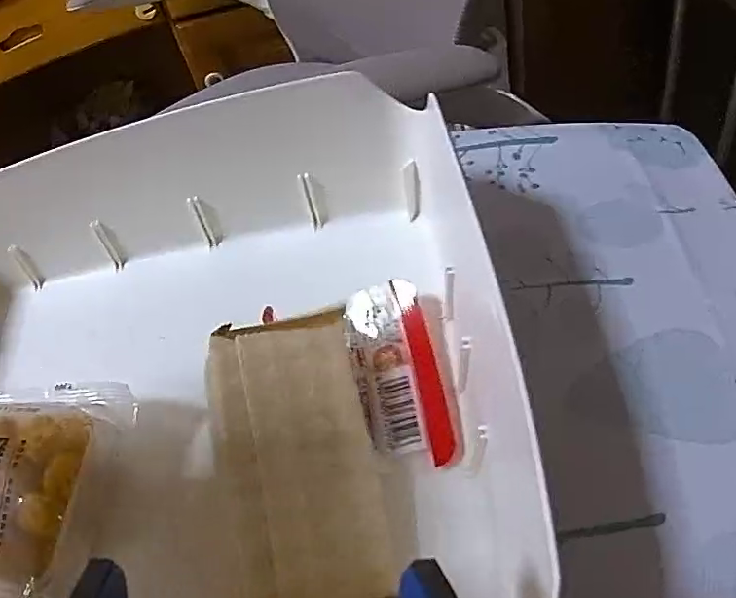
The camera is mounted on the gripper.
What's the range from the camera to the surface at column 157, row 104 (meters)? Around 1.340 meters
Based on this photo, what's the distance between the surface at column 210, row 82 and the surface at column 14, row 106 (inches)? Around 21.7 inches
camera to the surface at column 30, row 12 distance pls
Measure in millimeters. Around 783 millimeters
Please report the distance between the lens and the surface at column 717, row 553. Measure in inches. Around 7.3 inches
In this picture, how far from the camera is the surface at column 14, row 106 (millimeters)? Around 1129 millimeters
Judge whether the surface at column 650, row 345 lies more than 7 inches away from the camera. Yep
